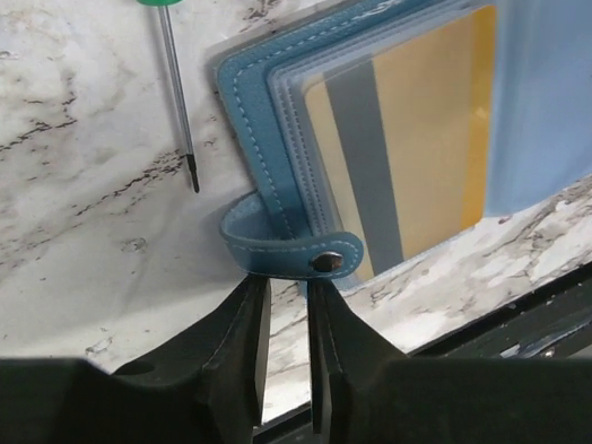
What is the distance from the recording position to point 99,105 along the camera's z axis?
10.0 centimetres

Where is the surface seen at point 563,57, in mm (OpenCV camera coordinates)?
(80, -49, 130)

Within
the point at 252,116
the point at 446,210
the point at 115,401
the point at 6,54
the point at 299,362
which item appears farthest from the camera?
the point at 299,362

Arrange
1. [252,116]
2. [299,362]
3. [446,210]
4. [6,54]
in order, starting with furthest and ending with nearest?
[299,362] > [446,210] > [252,116] > [6,54]

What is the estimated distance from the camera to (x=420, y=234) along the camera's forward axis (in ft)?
0.528

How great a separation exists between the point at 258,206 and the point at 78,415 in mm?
97

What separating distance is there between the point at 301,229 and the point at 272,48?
0.057m

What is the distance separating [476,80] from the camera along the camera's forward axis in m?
0.124

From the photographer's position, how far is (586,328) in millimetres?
344

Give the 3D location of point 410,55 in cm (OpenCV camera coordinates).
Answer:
(2.9, -4.2, 11.1)

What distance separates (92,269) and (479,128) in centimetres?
12.4

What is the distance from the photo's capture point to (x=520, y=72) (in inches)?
5.04

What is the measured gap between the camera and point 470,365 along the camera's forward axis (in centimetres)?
3.2

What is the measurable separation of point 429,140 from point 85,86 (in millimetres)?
93

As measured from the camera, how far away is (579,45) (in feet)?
0.425

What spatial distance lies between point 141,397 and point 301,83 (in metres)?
0.082

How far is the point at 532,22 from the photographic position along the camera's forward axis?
118 mm

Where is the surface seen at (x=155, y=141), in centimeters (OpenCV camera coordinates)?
(-3.5, -2.0, 11.1)

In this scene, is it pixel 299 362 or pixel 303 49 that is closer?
pixel 303 49

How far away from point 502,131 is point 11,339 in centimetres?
16.6

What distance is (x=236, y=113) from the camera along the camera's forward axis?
4.32 inches

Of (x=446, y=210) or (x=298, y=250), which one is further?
(x=446, y=210)

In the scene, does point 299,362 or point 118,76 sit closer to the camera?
point 118,76
